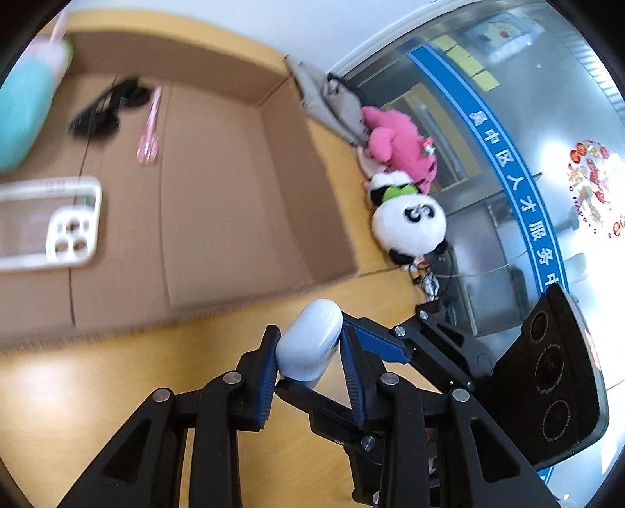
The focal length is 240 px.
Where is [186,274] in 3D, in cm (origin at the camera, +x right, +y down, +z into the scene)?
(-11.2, 0.5, 20.0)

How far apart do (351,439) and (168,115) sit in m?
0.365

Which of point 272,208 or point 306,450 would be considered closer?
point 306,450

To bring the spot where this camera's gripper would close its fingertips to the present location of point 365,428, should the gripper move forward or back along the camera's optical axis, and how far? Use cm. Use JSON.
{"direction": "back", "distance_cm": 6.9}

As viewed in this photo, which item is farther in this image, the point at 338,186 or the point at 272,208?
the point at 338,186

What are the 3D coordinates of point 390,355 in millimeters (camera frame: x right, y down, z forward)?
(46, 49, 125)

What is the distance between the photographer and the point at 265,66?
27.0cm

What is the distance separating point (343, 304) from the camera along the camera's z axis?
34.8 centimetres

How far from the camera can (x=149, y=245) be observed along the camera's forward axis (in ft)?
0.593

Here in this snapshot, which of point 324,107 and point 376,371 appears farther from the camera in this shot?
point 324,107

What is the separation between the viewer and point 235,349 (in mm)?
214

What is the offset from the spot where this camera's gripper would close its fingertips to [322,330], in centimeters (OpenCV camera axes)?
(0.6, -0.8, -3.0)

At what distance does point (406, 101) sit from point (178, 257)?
91.4cm

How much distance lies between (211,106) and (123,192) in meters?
0.204

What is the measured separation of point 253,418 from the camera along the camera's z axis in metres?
0.063

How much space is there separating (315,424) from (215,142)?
1.051 feet

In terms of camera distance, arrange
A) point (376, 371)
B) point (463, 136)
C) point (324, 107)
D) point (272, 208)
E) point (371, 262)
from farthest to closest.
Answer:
point (463, 136) > point (324, 107) > point (371, 262) > point (272, 208) > point (376, 371)

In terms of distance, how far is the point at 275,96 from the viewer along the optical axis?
327 mm

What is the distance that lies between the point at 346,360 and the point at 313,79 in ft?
2.425

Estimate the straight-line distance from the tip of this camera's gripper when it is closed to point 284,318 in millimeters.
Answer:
140

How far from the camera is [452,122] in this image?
0.586 metres

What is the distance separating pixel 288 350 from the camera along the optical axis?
0.309ft

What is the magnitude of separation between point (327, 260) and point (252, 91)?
311 millimetres

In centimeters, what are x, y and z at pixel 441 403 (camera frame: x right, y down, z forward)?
(4.5, 4.6, 6.4)

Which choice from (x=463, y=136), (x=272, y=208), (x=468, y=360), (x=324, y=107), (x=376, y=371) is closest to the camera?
(x=376, y=371)

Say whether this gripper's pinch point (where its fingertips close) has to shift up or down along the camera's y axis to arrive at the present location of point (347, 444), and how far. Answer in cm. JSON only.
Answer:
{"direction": "down", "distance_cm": 4.2}

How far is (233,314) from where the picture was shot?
225 millimetres
